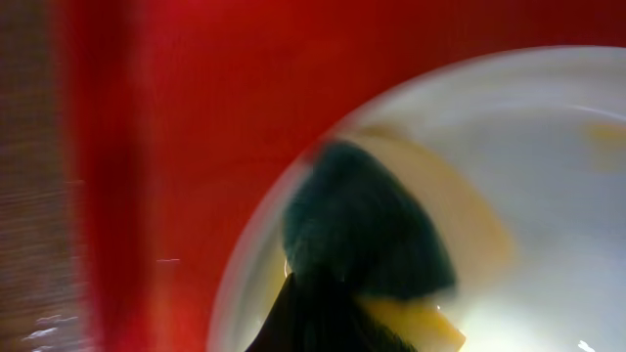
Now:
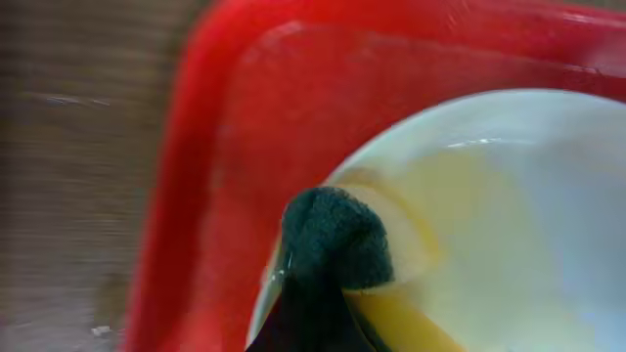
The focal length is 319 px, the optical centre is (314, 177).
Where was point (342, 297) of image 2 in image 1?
on the gripper
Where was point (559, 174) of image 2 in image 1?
out of view
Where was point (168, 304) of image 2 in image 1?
[129, 143]
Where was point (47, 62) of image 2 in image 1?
out of view
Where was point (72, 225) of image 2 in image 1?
[23, 85]
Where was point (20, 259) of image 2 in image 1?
out of view
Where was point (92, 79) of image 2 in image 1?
out of view
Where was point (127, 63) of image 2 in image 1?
out of view
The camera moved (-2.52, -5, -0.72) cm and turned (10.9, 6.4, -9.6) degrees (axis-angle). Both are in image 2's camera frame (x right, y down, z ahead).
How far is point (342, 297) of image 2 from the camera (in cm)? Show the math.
In image 1: it moves with the camera, so can't triangulate
Estimated depth ≈ 7.7 cm
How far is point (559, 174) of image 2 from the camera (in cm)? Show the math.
In image 1: out of view, so can't triangulate
Estimated depth ≈ 11.8 cm
